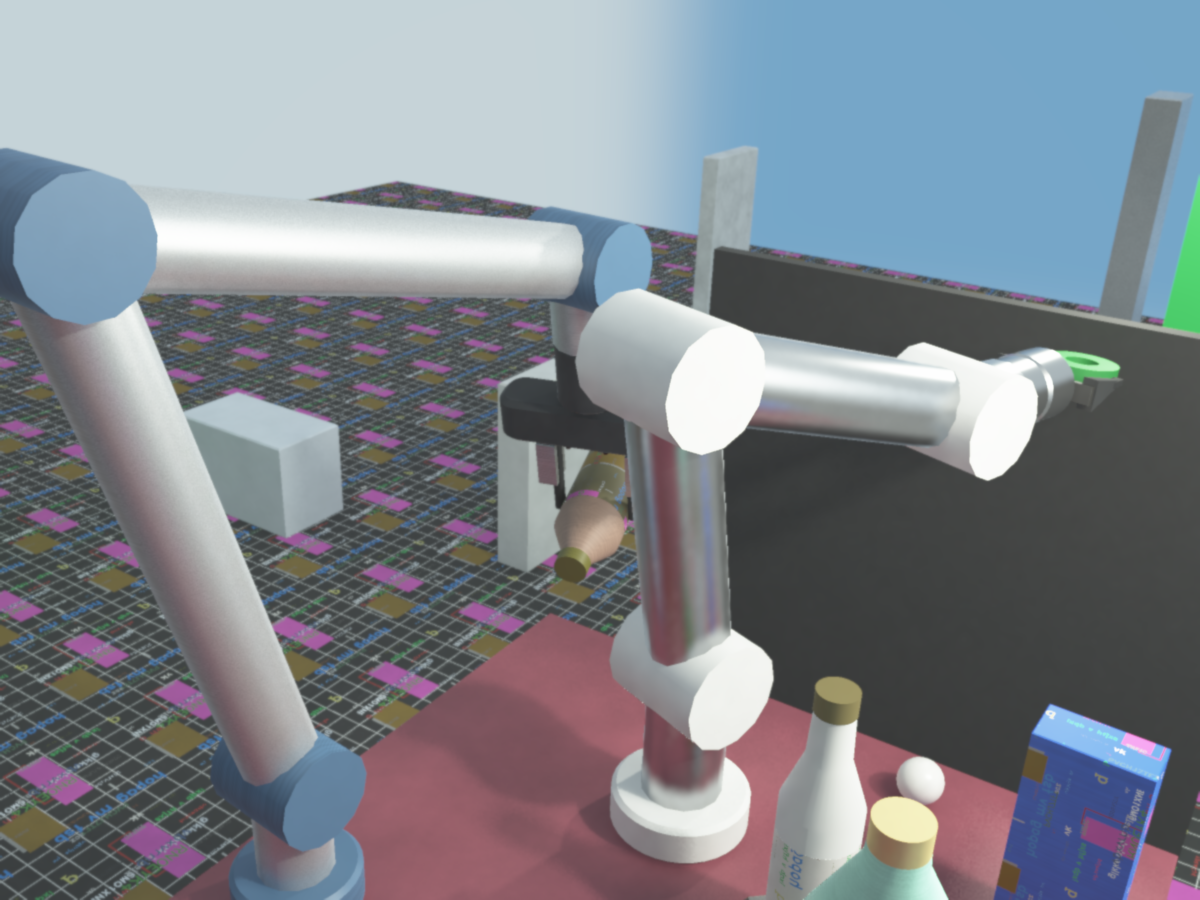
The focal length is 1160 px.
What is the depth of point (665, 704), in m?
0.878
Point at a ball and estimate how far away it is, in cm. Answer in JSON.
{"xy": [920, 780], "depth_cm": 98.2}
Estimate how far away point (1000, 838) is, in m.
0.967
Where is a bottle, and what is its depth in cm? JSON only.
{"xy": [591, 516], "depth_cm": 101.8}
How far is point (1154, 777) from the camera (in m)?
0.765
